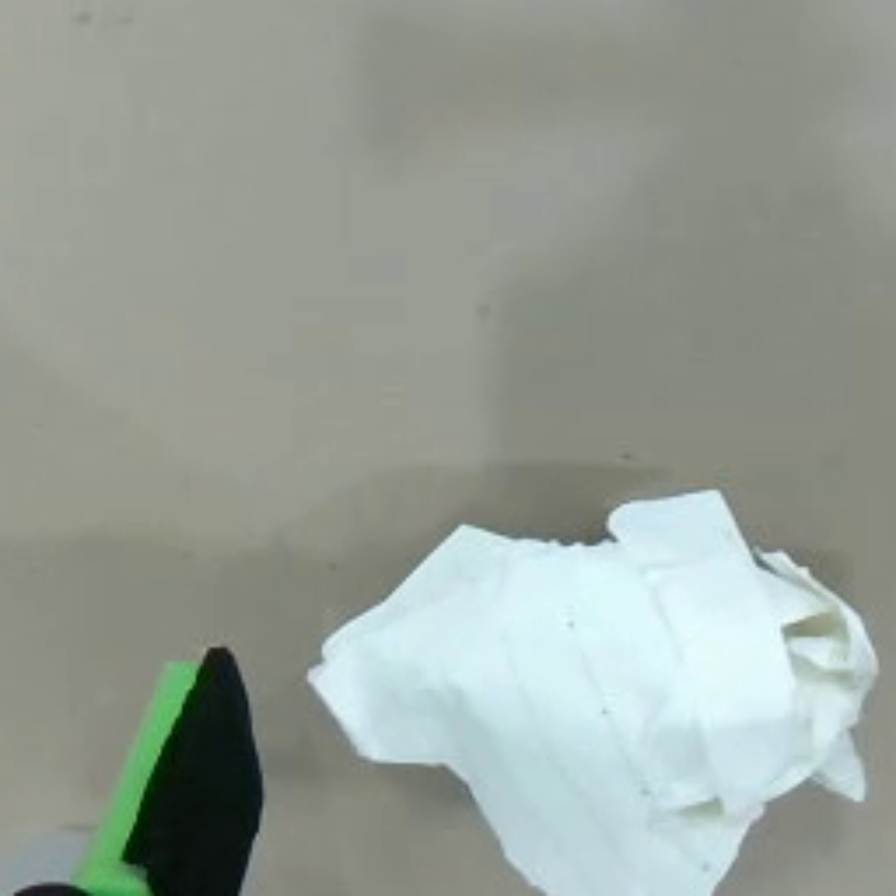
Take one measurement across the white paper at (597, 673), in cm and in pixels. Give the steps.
Actual size ≈ 4.8 cm
Endpoints: (445, 542), (758, 812)
Size in pixels = √((758 − 445)² + (812 − 542)²) = 413 px
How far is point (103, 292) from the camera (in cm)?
15.3
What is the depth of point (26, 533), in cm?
16.1
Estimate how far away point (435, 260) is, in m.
0.152
